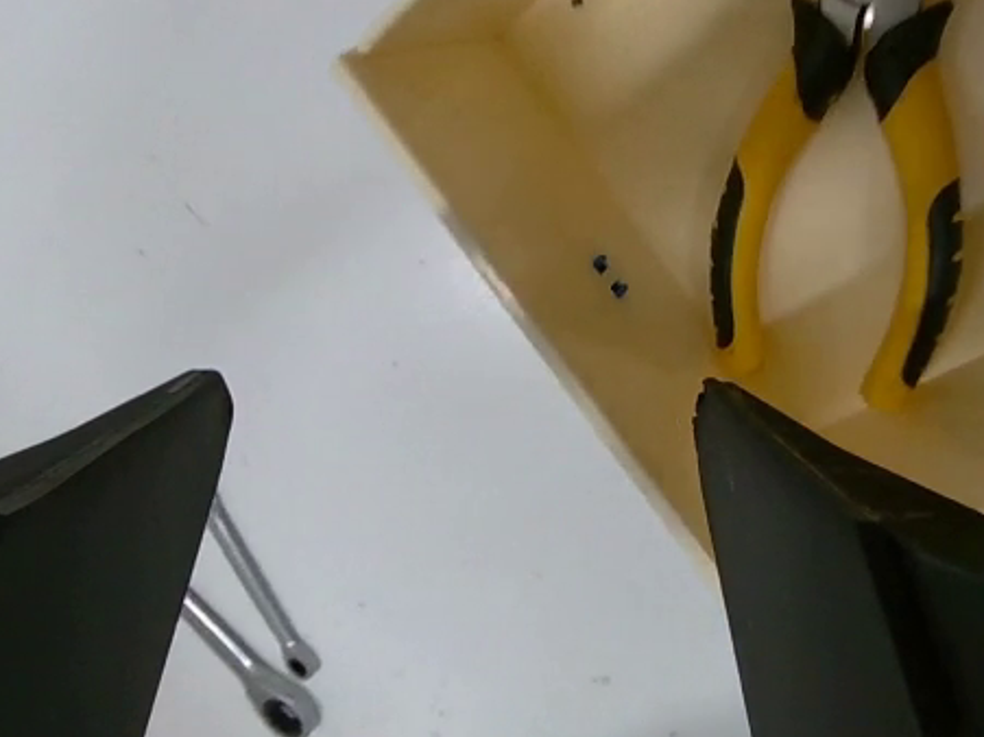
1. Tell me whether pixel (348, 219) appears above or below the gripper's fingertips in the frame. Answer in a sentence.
In the frame, pixel (348, 219) is above the gripper's fingertips.
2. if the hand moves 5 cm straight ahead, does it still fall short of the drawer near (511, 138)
Yep
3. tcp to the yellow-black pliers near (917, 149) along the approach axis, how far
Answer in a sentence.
The along-axis distance from the fingertips to the yellow-black pliers near (917, 149) works out to 0.076 m.
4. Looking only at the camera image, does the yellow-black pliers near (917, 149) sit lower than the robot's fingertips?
Nope.
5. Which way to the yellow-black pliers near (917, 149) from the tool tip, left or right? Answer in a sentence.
To line up with the yellow-black pliers near (917, 149), the gripper must shift right.
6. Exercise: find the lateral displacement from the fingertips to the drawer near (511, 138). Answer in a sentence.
Compared with the fingertips, the drawer near (511, 138) sits off to the side by 0.011 m right.
